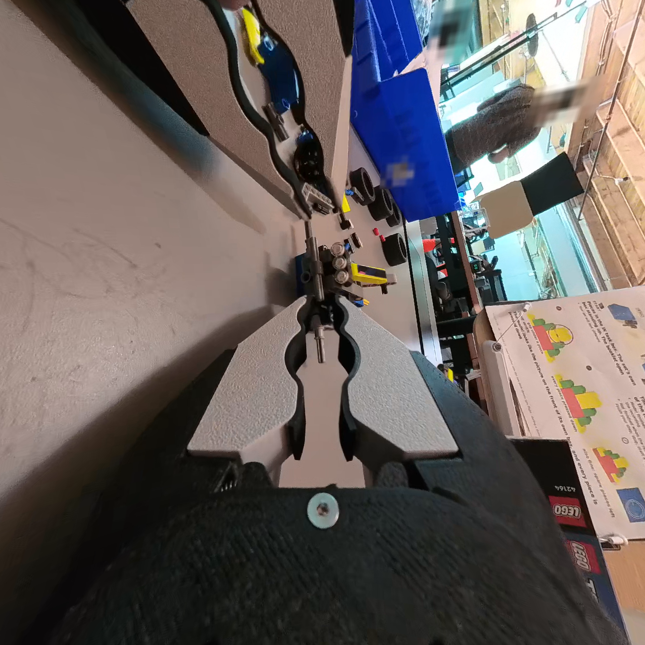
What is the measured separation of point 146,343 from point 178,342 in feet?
0.040

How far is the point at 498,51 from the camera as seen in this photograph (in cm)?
279.3

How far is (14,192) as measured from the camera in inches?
3.11

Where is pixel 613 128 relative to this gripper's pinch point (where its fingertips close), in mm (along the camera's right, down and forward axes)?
(5063, -3358, 4559)

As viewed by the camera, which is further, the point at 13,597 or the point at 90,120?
the point at 90,120

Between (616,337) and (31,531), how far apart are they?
55.3cm

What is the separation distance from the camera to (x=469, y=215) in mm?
2197

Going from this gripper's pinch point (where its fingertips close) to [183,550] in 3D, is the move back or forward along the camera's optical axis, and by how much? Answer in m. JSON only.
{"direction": "back", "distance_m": 0.108}

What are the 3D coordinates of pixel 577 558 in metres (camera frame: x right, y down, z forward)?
(0.202, 0.187, 0.215)

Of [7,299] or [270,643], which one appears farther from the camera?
[7,299]

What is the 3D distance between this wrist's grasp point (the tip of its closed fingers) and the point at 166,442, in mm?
105

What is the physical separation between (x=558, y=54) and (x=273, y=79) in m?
7.265

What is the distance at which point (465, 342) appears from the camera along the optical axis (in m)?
1.580

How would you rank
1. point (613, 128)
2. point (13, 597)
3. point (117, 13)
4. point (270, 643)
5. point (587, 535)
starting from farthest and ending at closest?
point (613, 128), point (587, 535), point (117, 13), point (13, 597), point (270, 643)

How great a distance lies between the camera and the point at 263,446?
66mm

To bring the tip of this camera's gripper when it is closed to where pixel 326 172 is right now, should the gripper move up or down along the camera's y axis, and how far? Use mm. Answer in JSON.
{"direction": "up", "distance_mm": 59}

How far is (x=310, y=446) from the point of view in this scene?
0.166 meters

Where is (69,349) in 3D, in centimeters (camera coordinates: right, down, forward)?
(-7.7, 0.8, 8.2)

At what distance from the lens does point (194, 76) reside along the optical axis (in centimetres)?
10.4

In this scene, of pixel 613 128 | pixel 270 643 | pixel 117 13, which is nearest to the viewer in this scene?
pixel 270 643

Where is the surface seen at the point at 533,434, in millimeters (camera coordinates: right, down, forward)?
(256, 135, 328)

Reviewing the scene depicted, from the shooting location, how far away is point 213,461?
6.2 centimetres

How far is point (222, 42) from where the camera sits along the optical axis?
0.098 meters

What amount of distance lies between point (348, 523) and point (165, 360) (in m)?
0.089

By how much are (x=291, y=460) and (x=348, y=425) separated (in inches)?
3.79

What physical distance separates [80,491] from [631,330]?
0.564 m
